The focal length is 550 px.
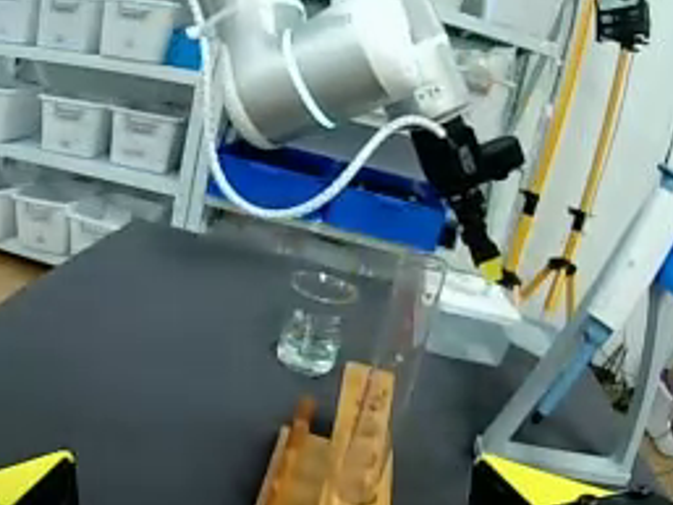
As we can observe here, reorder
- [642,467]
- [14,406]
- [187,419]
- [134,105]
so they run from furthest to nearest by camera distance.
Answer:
[134,105]
[642,467]
[187,419]
[14,406]

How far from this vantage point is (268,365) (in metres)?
0.518

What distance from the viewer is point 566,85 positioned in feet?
5.634

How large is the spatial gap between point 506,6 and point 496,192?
2.815ft

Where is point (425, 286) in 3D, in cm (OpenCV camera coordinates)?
(3.6, 1.3, 22.0)

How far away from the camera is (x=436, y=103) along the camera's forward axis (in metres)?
0.548

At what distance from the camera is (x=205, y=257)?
0.745m

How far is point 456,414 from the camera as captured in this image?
1.675 feet

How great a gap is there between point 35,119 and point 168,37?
83.4cm

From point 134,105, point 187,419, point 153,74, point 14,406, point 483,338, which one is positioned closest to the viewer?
point 14,406

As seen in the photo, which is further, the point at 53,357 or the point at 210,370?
the point at 210,370

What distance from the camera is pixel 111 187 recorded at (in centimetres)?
233.5

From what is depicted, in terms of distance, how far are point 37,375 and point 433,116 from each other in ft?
1.466

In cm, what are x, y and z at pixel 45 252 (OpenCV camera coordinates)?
(-120.2, -0.7, 207.3)

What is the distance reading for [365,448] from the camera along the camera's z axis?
25.7cm

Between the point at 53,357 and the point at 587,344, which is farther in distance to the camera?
the point at 53,357

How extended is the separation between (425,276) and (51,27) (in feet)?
7.152

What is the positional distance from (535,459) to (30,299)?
513 mm

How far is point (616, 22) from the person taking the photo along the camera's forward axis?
1808 millimetres

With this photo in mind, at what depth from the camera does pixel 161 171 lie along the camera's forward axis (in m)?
2.028

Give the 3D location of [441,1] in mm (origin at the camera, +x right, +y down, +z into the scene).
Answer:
(381, -876, 1773)

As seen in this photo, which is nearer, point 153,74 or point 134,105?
point 153,74

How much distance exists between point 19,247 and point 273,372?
203.7cm
